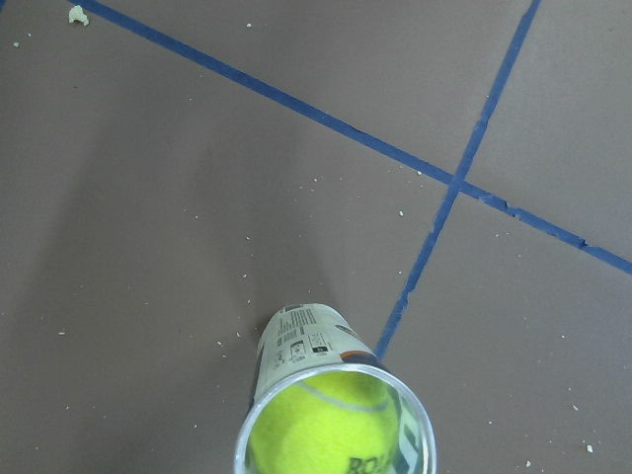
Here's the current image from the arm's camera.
How far away does the spot at pixel (199, 402) sit from the point where this was shot in centimetres? approximately 37.3 centimeters
the camera and the spot at pixel (536, 342) less than 19 centimeters apart? Reply YES or NO. NO
please estimate depth for the spot at pixel (185, 140)
Report lengths in centimetres. approximately 37.6 centimeters
Tell me the distance between the spot at pixel (588, 366) and the spot at pixel (199, 402). Report lengths in centimetres. approximately 33.3 centimeters
